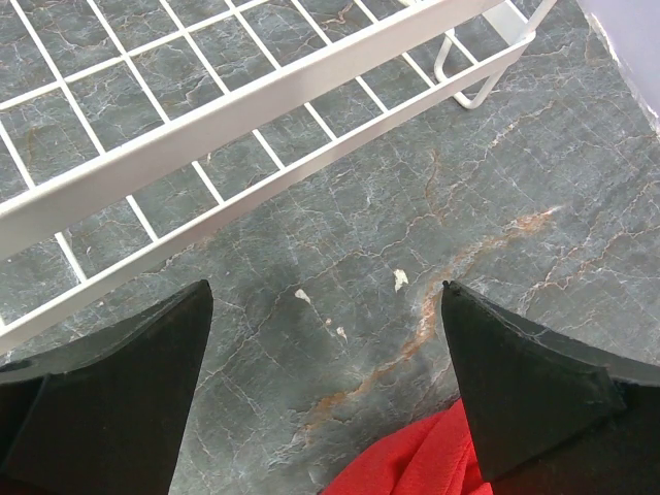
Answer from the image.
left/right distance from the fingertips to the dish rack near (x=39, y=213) 5.8 centimeters left, more or less.
